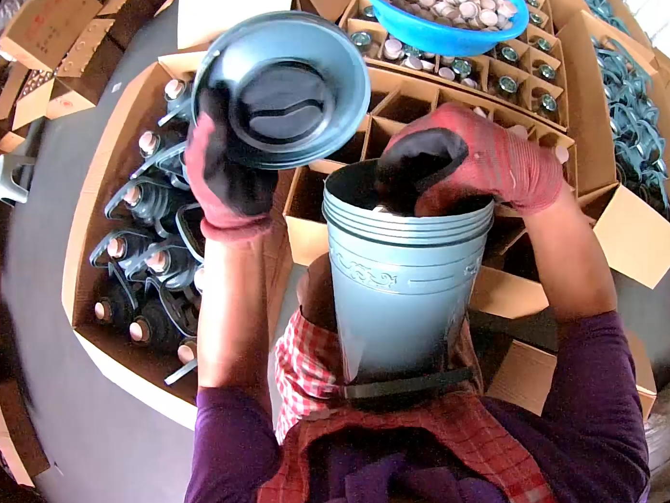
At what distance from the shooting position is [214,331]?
0.262 meters

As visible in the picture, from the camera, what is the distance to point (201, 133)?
7.35 inches

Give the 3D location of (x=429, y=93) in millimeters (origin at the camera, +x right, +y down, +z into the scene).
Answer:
(194, -334, 544)

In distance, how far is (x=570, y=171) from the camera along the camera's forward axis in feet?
1.628

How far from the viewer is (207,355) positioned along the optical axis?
0.266 metres

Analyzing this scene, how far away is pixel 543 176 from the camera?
175mm

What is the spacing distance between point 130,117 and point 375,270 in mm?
696

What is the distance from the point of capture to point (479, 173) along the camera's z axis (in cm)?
17.3

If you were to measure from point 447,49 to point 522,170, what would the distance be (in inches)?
21.75

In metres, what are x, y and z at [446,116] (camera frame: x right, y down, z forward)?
(0.077, -0.095, 0.183)

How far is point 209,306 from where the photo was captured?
10.41 inches

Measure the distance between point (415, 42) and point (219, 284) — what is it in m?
0.632

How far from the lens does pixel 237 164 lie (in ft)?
0.705

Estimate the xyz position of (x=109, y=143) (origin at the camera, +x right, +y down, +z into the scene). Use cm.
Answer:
(-55.9, -26.6, 54.3)

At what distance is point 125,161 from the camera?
552 millimetres
